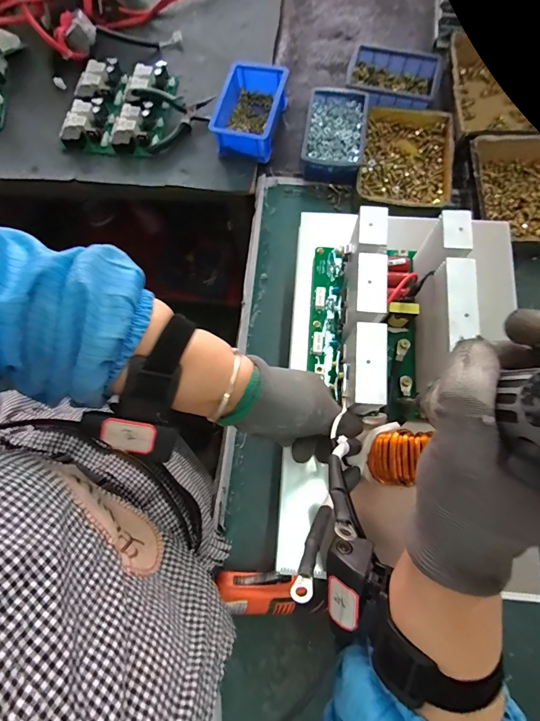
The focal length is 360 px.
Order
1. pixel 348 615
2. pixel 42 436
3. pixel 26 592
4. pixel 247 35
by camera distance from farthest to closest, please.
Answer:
pixel 247 35 > pixel 42 436 > pixel 348 615 > pixel 26 592

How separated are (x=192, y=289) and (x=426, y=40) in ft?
2.52

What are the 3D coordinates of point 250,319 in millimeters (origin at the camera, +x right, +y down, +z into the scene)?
(-29, -63, 542)

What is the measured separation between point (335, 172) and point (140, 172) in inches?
13.09

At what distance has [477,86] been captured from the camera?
0.62 m

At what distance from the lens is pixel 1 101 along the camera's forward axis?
26.42 inches

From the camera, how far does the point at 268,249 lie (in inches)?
22.42

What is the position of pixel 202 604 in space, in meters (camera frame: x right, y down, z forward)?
(-0.046, 0.166, 0.245)

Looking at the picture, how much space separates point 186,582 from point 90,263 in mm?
226

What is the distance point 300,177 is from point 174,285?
57.5 cm

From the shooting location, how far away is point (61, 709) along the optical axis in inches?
5.72

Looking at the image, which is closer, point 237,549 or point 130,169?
point 237,549

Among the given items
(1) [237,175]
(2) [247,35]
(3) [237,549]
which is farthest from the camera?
(2) [247,35]

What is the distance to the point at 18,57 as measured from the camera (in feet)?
2.30

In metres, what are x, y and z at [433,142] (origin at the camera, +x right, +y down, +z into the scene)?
(0.268, -0.356, 0.588)

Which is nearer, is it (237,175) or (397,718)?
(397,718)

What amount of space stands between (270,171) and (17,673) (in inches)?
26.01

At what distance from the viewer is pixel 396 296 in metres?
0.37

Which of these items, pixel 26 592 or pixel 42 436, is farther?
pixel 42 436

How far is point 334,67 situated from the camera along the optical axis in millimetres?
655

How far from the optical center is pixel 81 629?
17.3cm

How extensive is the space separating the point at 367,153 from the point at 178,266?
0.65 metres

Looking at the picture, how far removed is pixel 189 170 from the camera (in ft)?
2.02
